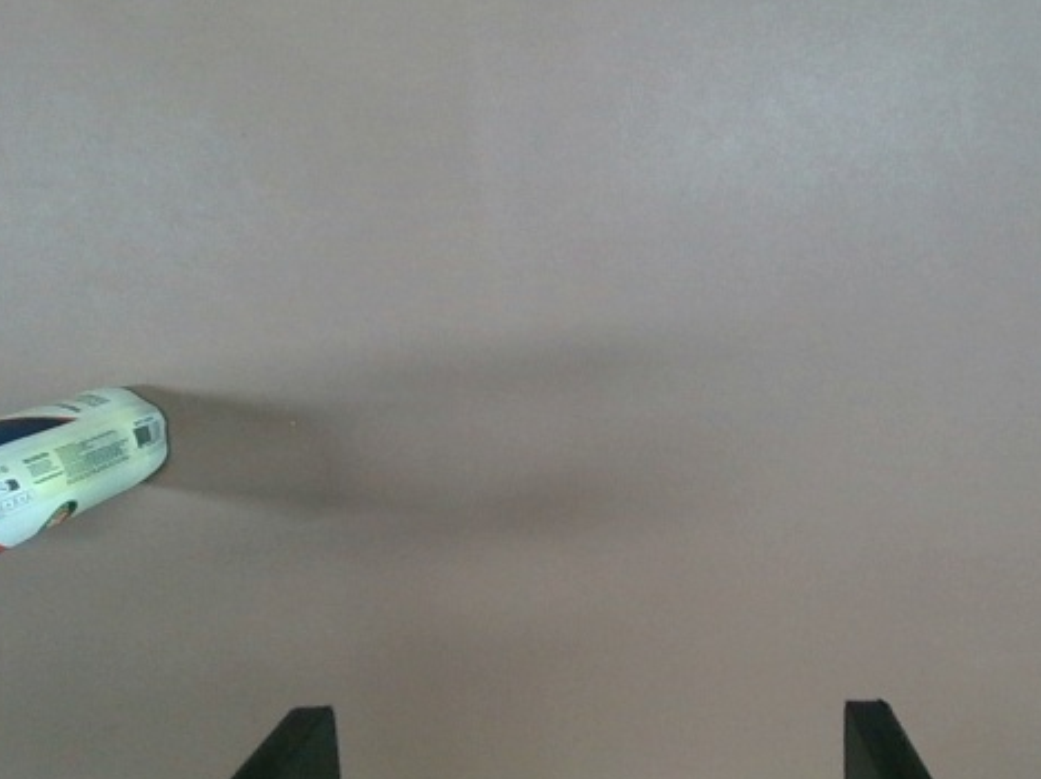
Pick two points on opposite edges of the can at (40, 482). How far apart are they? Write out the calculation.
Physical size ≈ 7.1 cm
Edges: (10, 415), (59, 521)
Size in pixels = √((59 − 10)² + (521 − 415)²) = 117 px
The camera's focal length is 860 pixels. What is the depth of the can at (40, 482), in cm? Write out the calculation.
Depth = focal length × physical size / size in pixels = 860 × 7.1 / 117 = 52.2 cm
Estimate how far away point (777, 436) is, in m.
0.613
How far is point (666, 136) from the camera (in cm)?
57.2
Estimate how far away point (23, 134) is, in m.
0.582
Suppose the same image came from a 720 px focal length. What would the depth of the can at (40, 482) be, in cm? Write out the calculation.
Depth = focal length × physical size / size in pixels = 720 × 7.1 / 117 = 43.7 cm
